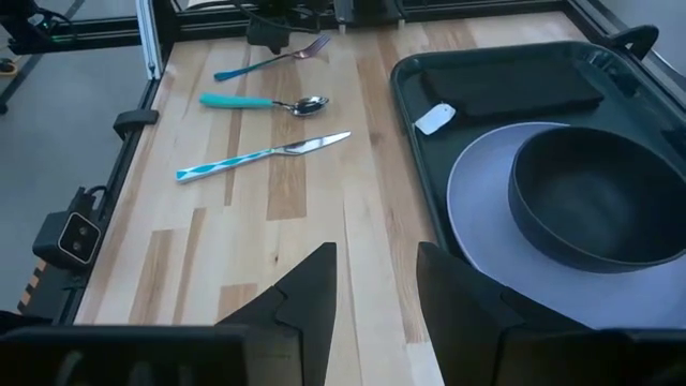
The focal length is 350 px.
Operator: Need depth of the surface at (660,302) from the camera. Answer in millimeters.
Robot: The camera is 316 millimeters from the surface at (660,302).
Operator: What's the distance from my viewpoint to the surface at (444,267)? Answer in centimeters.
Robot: Approximately 9 centimeters.
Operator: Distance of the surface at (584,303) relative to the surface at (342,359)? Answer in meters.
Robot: Somewhere around 0.24 meters.
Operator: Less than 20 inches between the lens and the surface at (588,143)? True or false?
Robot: true
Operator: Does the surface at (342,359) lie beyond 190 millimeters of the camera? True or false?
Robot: true
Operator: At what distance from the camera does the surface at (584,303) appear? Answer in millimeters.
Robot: Depth: 329 millimeters.
